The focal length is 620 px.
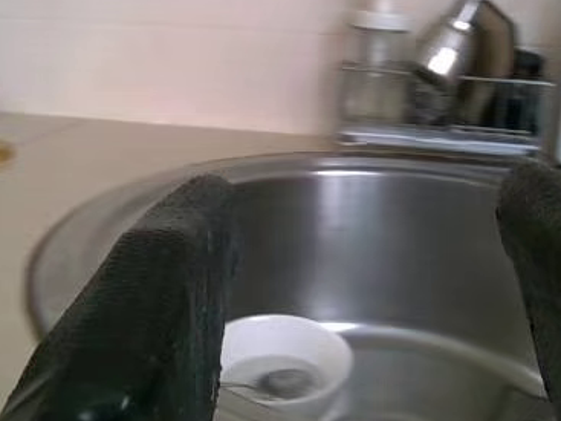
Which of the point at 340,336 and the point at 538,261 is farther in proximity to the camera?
the point at 340,336

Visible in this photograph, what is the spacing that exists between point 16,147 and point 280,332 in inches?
11.64

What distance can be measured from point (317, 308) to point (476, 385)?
5.67 inches

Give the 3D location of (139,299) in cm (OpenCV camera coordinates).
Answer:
(-1.4, 0.9, 6.5)

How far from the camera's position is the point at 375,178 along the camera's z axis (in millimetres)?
540

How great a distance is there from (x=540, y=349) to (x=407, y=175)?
1.509 feet

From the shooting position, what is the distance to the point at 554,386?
8.2 centimetres

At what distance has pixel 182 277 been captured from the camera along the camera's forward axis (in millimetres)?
69

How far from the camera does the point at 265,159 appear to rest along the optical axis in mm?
552

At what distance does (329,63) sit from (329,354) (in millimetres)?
285

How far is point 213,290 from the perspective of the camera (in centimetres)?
8.1

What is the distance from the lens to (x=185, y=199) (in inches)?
3.42

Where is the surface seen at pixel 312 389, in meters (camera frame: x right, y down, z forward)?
(0.025, 0.132, 0.476)

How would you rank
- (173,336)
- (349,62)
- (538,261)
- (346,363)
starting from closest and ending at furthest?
(173,336) < (538,261) < (346,363) < (349,62)

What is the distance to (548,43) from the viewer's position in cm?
56.7

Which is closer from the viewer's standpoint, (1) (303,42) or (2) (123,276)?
(2) (123,276)

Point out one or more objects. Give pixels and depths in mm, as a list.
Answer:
- bowl (280, 354): 504 mm

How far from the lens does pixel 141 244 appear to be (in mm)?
74
